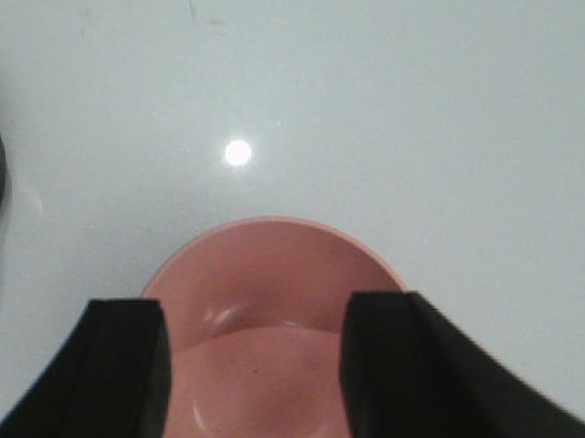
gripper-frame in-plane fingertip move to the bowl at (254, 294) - right: 0.1 inches and down: 4.1 inches
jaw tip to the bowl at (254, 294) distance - 8.3 inches
